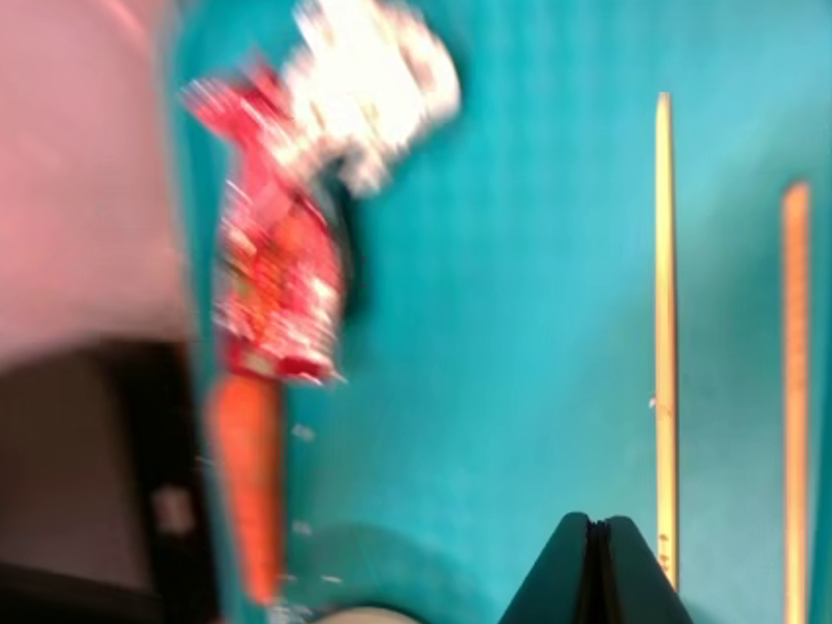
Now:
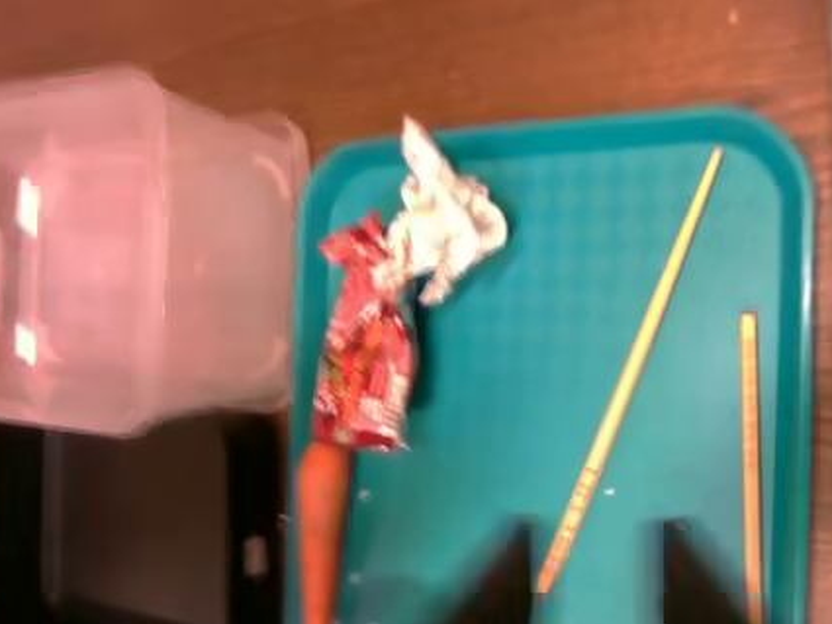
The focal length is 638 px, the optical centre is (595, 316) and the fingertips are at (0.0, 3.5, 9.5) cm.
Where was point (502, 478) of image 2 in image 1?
[475, 405]
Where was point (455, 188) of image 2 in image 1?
[379, 20]
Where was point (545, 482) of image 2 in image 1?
[529, 406]
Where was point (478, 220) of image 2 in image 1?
[416, 65]
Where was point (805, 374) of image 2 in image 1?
out of view
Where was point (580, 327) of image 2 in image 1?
[566, 211]
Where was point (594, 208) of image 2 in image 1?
[579, 43]
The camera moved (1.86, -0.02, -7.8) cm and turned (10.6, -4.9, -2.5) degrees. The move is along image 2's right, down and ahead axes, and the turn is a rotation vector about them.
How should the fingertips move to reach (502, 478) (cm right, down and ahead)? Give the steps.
Same point in image 1: (475, 405)
Lens distortion: small
With the camera's turn undone = (475, 405) rotated by (-10.6, 4.9, 2.5) degrees = (520, 524)
Shift in y = 524 - 478 = 46 px
Pixels from centre = 524 - 316 = 208 px
Depth = (focal length × move down - pixels from centre × move ahead) / shift = (638 × (-0.02) - 208 × (-7.8)) / 46 = (-12.76 - (-1622.4)) / 46 = 1609.64 / 46 = 35.0 cm
Right of the camera = (x - centre x) × depth / focal length = (502 - 595) × 35.0 / 638 = -5.1 cm
Down from the camera = (y - centre y) × depth / focal length = (478 - 316) × 35.0 / 638 = 8.9 cm
From the fingertips = (right, down, depth) - fingertips = (-5.1, 8.9, 35.0) - (0.0, 3.5, 9.5) = (-5.1, 5.4, 25.5) cm
Would closing now pinch that exact spot? no
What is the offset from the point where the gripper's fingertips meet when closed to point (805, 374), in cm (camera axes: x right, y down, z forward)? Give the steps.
Same point in image 1: out of view, so can't triangulate
Depth by eye ≈ 27.7 cm
Right of the camera = (x - centre x) × depth / focal length = (805 - 595) × 27.7 / 638 = 9.1 cm
Down from the camera = (y - centre y) × depth / focal length = (374 - 316) × 27.7 / 638 = 2.5 cm
From the fingertips = (right, down, depth) - fingertips = (9.1, 2.5, 27.7) - (0.0, 3.5, 9.5) = (9.1, -1.0, 18.2) cm
Would closing now pinch that exact spot? no
